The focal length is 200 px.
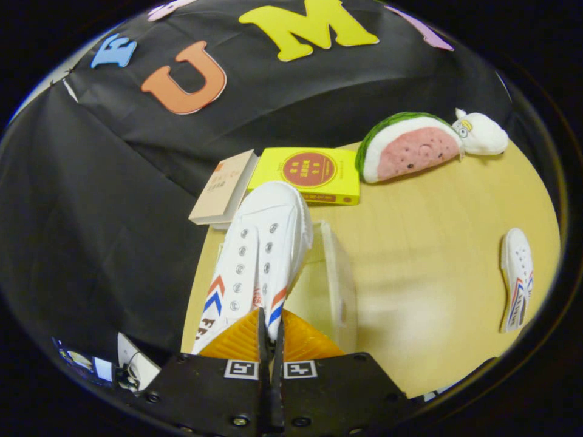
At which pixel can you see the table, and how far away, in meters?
(429, 255), 0.289 meters

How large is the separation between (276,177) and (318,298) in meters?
0.32

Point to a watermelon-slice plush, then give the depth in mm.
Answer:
(408,145), 338 mm

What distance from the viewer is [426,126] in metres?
0.30

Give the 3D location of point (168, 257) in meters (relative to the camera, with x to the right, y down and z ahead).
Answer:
(-0.561, 0.202, 0.755)

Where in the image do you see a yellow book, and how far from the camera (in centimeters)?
[311,175], 44.9 centimeters

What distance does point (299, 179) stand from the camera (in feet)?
1.47

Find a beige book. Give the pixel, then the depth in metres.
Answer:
[223, 188], 0.518 metres

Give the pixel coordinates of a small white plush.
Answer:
(481, 133)

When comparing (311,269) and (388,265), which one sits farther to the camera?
(311,269)

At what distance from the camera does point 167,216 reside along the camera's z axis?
0.78m

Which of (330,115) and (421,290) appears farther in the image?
(330,115)

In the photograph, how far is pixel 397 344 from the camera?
0.717 ft

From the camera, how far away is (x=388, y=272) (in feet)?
1.03

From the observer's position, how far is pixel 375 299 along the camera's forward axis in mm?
293

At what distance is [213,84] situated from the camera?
0.47 meters

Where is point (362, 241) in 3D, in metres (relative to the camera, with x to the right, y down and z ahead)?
(0.144, 0.053, 0.377)

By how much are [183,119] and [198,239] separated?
2.173ft

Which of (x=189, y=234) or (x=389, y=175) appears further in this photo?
(x=189, y=234)

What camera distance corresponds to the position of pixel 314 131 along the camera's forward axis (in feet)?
2.05

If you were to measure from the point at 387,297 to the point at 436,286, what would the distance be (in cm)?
9.6

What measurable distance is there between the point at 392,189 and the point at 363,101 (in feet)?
1.21

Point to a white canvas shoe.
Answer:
(259, 255)
